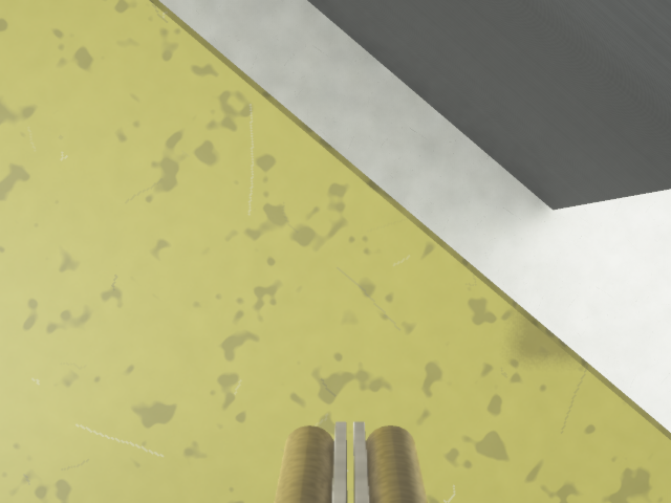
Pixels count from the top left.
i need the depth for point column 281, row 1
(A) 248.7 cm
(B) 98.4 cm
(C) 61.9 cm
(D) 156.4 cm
(B) 98.4 cm

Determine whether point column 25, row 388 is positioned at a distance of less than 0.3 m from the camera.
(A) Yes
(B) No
(A) Yes

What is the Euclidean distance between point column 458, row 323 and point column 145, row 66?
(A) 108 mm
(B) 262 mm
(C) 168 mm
(A) 108 mm

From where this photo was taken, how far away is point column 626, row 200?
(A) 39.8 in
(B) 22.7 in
(A) 39.8 in

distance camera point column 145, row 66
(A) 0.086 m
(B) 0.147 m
(B) 0.147 m

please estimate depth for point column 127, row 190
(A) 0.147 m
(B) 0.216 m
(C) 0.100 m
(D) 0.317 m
(A) 0.147 m

